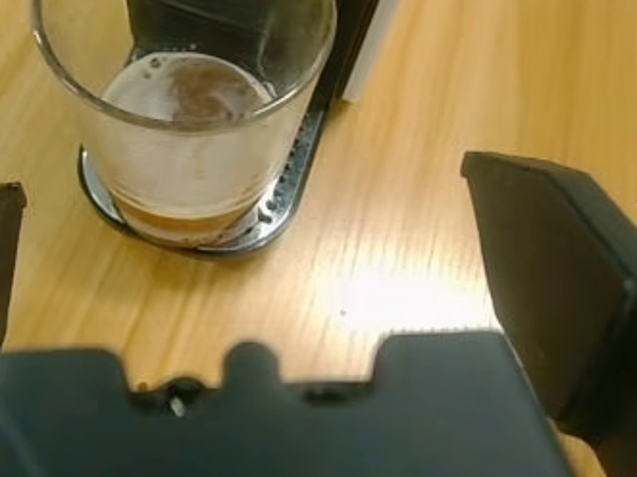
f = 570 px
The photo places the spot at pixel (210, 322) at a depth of 21.3 cm.
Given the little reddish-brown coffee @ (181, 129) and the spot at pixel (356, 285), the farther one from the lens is the spot at pixel (356, 285).
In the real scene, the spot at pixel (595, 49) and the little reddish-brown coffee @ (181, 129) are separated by 25.7 cm, point to point.
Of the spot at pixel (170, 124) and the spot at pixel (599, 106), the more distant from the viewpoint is the spot at pixel (599, 106).
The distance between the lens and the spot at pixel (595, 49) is 30.6 cm.
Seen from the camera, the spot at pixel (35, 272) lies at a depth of 20.5 cm.
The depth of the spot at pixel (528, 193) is 10.3 cm.
